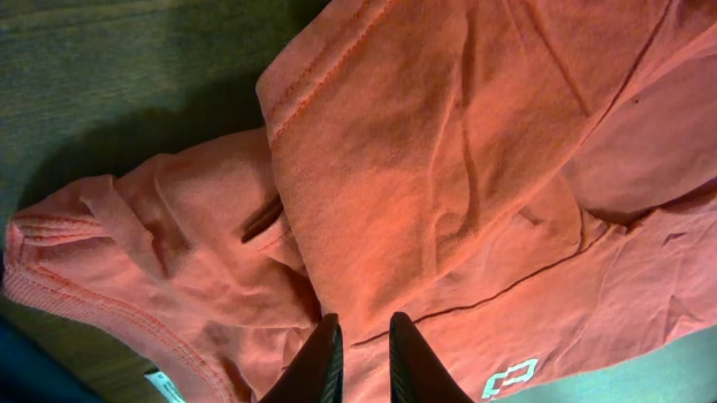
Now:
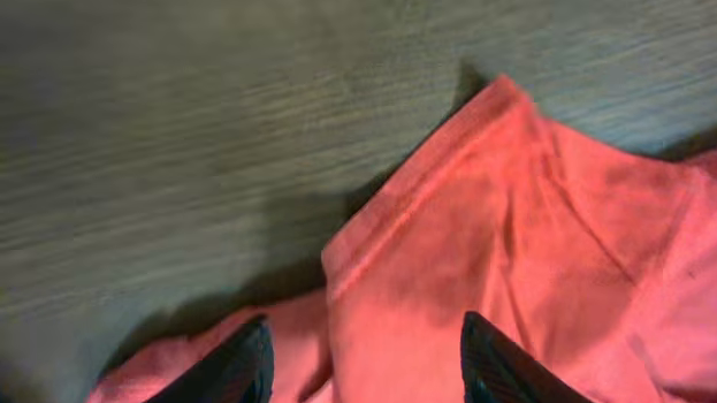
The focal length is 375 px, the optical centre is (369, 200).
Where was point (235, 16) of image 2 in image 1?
out of view
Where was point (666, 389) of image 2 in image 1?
[588, 211]
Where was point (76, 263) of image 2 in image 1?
out of view
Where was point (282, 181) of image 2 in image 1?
out of view
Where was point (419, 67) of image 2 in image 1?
out of view
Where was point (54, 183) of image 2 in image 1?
out of view
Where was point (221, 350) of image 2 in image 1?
on the gripper
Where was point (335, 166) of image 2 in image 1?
out of view
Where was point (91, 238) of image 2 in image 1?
out of view
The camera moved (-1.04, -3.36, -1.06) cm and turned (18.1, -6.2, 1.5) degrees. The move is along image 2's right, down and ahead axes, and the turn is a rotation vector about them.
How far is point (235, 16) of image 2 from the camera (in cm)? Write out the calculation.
Match in image 1: out of view, so can't triangulate
Depth ≈ 13.1 cm
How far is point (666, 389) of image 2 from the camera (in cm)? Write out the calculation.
Match in image 1: (588, 211)
Lens distortion: small
Corrected for the turn = (588, 211) rotated by (-18.1, 6.2, -1.5) degrees = (665, 333)
Disparity in y = 333 - 389 = -56 px
Pixels from centre = 333 - 200 = 133 px
Depth = (focal length × move down - pixels from centre × move ahead) / disparity = (375 × (-3.36) - 133 × (-1.06)) / (-56) = (-1260 - (-140.98)) / (-56) = -1119.02 / (-56) = 20.0 cm
